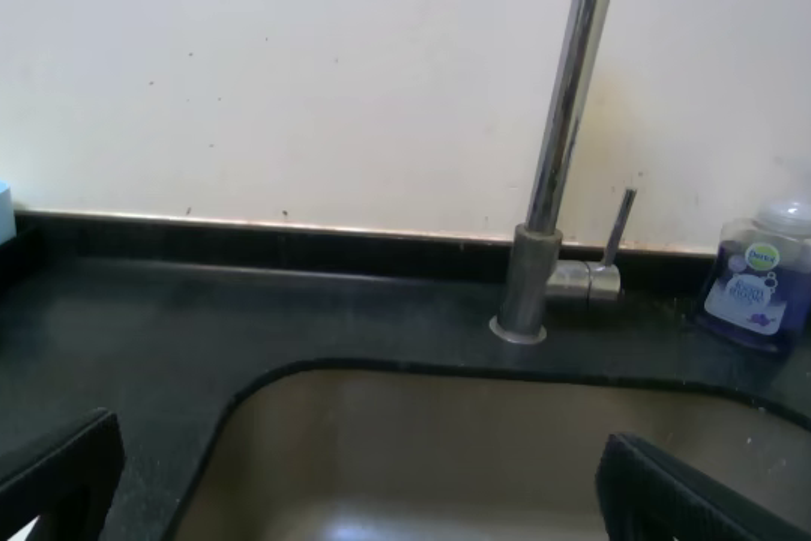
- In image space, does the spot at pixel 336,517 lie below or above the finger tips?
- Below.
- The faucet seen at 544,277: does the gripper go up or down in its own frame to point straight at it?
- Down.
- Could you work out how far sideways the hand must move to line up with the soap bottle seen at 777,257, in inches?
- Right 13.0 inches.
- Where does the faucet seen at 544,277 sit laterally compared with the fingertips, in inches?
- Right 5.6 inches.
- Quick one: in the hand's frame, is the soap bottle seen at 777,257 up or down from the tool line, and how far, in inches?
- Down 3.8 inches.
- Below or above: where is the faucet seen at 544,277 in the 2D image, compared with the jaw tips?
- Above.
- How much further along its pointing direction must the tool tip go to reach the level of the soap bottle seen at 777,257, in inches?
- Approx. 11.3 inches.
